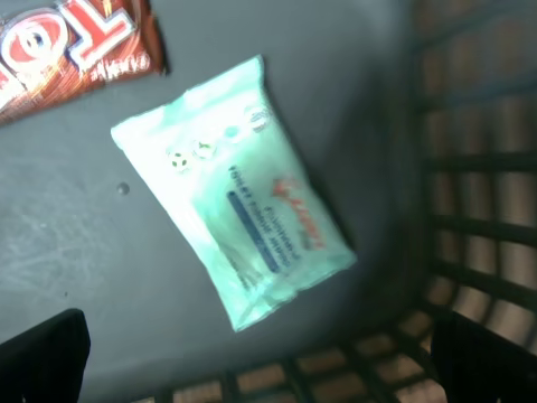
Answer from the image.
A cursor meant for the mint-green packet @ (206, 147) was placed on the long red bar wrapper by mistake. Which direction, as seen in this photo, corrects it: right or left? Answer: right
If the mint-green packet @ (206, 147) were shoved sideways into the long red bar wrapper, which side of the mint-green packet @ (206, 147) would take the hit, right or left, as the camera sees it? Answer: left
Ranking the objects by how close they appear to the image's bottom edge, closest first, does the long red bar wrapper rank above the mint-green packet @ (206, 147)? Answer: no
